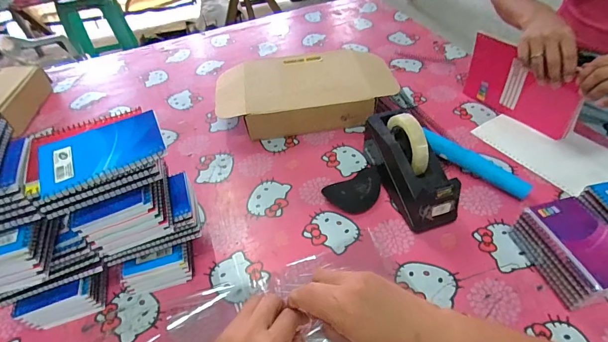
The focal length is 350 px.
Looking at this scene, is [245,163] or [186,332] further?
[245,163]

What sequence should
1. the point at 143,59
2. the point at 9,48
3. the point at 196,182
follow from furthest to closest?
the point at 9,48 → the point at 143,59 → the point at 196,182

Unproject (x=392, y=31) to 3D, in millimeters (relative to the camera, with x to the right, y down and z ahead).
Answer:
(265, -418, 1036)

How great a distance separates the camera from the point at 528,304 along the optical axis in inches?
18.20

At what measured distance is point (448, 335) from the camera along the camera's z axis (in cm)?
27.4

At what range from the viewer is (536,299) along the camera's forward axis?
46.6 centimetres

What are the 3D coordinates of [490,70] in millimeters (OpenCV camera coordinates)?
(390, -210, 724)

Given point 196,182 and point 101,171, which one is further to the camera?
point 196,182

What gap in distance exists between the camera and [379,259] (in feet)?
1.714

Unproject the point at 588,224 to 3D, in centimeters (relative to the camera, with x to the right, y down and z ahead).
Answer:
(39.3, 7.4, 47.8)

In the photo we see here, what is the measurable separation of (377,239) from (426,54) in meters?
0.609

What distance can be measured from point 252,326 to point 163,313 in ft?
0.908

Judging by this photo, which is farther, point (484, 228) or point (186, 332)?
point (484, 228)

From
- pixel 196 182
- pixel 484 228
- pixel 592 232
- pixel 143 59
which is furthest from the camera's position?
pixel 143 59

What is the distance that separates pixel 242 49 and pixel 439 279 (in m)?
0.829

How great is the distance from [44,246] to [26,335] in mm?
166

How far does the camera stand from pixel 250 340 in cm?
26.6

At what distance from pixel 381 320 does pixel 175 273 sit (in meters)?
0.337

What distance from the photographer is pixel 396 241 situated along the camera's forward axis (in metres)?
0.545

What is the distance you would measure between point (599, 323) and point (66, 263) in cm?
68.3

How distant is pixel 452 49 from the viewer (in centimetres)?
93.4

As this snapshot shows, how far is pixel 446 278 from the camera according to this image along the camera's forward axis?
1.636 ft

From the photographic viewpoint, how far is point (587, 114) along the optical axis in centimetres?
79.9
